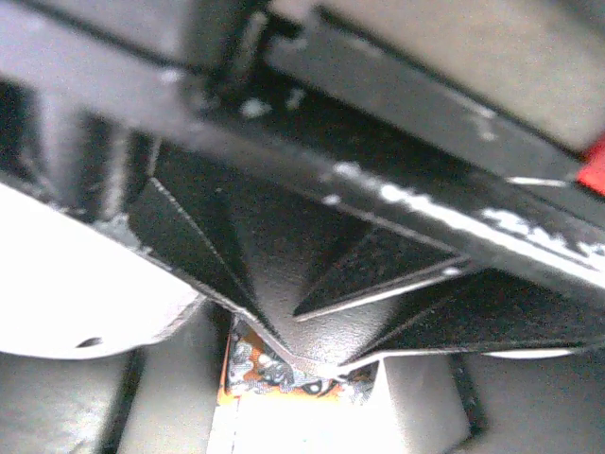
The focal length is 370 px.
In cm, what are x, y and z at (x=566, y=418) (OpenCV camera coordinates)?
(3.3, 2.4, 4.5)

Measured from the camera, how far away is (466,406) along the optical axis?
6.5 cm

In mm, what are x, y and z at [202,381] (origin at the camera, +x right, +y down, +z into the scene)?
(-29, 45, 107)

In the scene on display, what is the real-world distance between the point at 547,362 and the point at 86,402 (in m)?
0.07

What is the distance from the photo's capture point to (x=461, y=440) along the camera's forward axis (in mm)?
72

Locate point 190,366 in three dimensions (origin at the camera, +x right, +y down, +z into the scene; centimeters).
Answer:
(-2.9, 3.7, 9.7)

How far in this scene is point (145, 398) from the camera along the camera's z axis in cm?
7.1

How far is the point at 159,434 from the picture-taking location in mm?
78

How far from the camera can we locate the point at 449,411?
73 millimetres

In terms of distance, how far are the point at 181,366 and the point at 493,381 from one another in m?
0.07

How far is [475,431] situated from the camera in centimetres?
6.6

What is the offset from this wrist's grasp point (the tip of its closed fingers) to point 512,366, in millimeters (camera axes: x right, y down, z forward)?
(32, 2, -98)

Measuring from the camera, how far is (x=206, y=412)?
11.3 centimetres

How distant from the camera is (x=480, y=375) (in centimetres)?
6.0

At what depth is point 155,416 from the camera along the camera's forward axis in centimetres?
7.5
